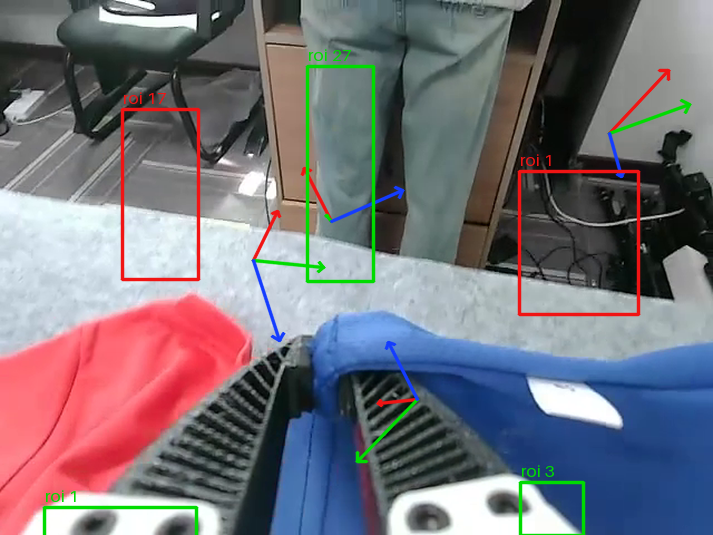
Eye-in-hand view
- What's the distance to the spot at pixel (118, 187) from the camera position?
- 1.72 m
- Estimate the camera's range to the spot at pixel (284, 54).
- 1.06 m
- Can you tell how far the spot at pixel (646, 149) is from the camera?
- 1.43 m
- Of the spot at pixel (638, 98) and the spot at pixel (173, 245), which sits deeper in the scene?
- the spot at pixel (638, 98)
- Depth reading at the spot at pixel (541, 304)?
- 0.37 m
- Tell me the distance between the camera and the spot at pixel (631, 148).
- 1.44 m
